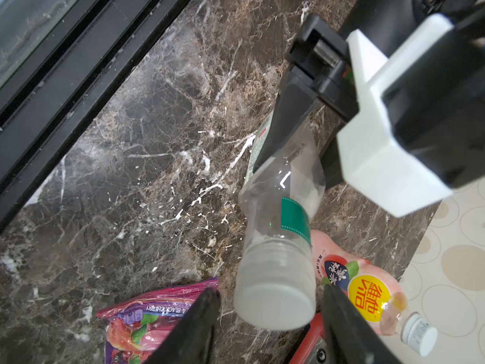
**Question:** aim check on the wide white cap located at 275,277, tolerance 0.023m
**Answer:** yes

